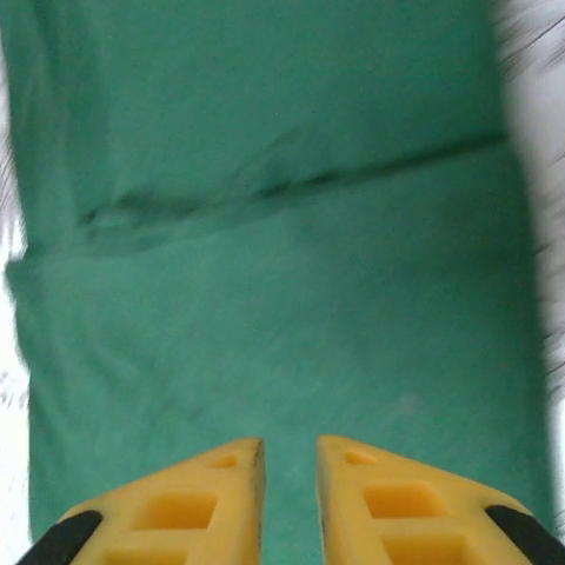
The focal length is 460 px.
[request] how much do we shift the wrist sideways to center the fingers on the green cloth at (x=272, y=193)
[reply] 5 millimetres to the left
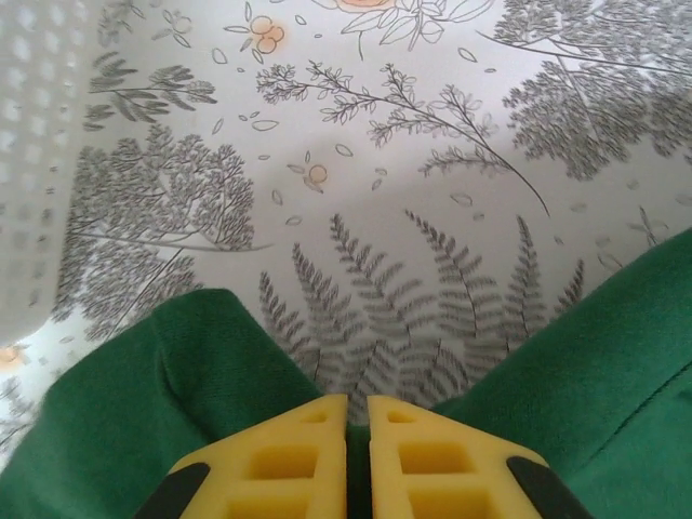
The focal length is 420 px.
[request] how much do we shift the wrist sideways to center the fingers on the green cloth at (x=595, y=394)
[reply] 64 millimetres to the right
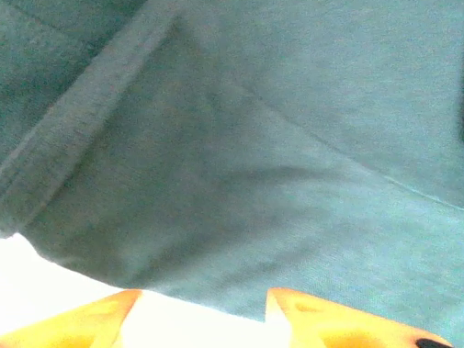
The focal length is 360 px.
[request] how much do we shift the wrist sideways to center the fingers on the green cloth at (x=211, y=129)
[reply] 2 millimetres to the right
